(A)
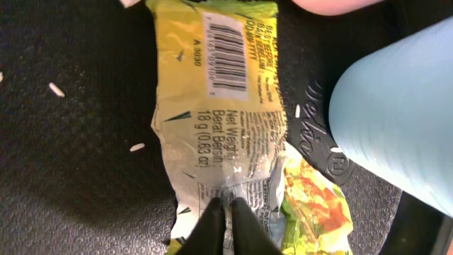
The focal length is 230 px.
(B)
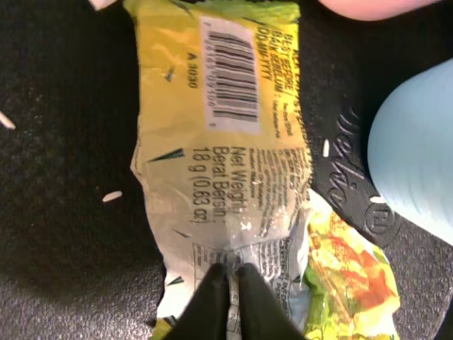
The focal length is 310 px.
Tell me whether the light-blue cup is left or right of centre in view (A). Right
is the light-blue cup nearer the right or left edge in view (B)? Right
